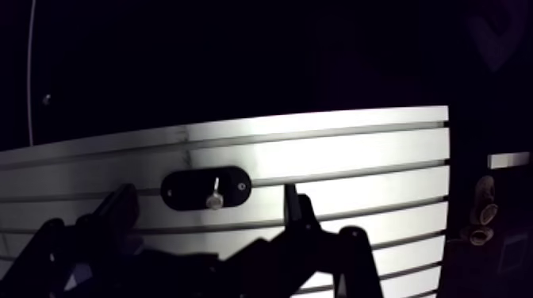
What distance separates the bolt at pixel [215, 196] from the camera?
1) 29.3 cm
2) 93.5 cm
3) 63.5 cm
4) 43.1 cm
1)

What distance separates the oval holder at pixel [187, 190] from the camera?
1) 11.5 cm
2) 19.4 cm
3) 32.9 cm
3)

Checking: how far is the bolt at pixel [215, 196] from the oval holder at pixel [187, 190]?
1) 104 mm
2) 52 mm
2)

